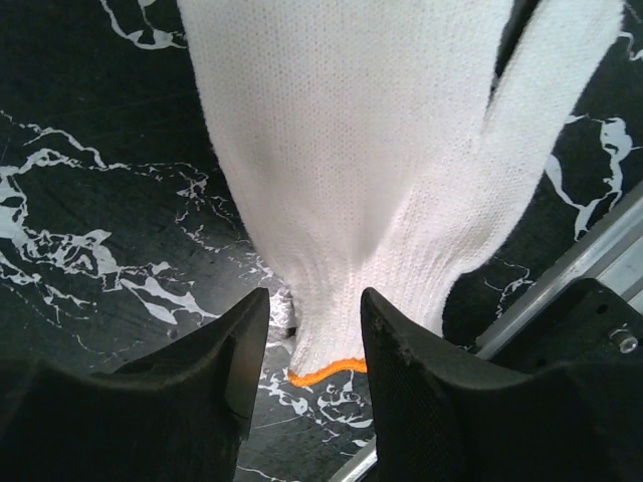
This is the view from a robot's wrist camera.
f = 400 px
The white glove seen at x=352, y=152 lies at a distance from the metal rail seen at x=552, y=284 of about 127 millimeters.
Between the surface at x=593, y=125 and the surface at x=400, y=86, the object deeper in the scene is the surface at x=593, y=125.
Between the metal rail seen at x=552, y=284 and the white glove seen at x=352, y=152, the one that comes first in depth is the white glove.
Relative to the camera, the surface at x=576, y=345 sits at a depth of 206 millimeters.
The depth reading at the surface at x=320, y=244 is 153 millimeters.
